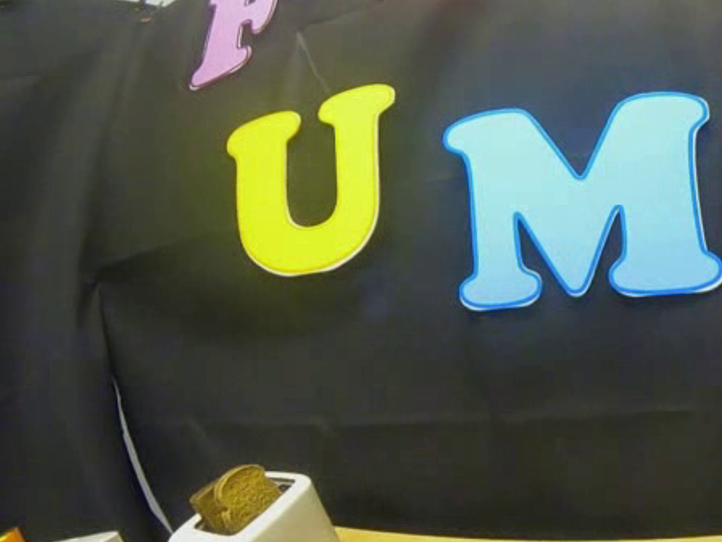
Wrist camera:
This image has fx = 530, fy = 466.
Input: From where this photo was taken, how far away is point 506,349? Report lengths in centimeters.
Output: 66 centimeters.
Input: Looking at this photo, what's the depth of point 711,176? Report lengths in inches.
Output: 20 inches.
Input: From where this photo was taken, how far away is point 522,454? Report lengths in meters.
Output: 0.65 meters.
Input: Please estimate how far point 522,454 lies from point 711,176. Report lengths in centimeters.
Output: 50 centimeters.
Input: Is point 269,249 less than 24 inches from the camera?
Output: No.
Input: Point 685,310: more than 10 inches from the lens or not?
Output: Yes.
